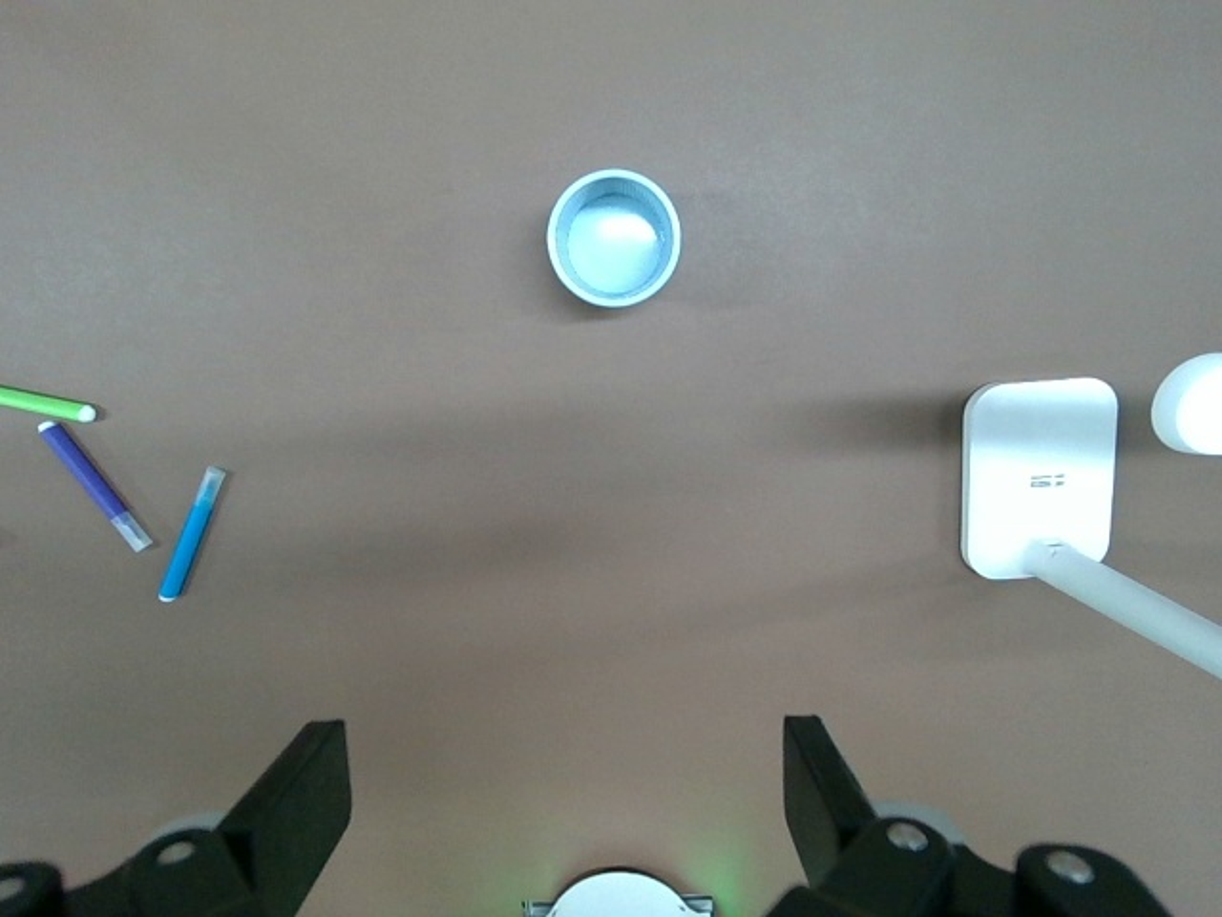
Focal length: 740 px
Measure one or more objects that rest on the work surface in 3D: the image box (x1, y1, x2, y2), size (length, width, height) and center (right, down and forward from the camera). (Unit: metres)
- light blue bowl: [548, 168, 682, 308], [0.091, 0.089, 0.073], [0.003, -0.162, 0.557] m

